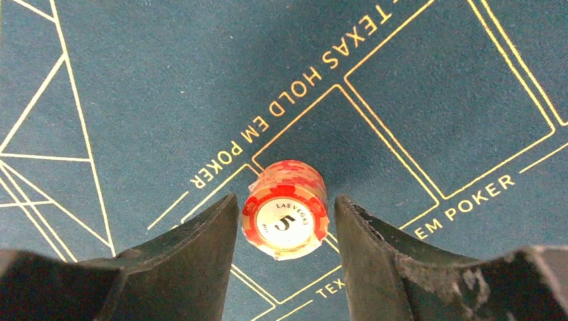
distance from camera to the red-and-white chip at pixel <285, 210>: 0.127 m.
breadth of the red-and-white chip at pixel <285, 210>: 0.038 m.
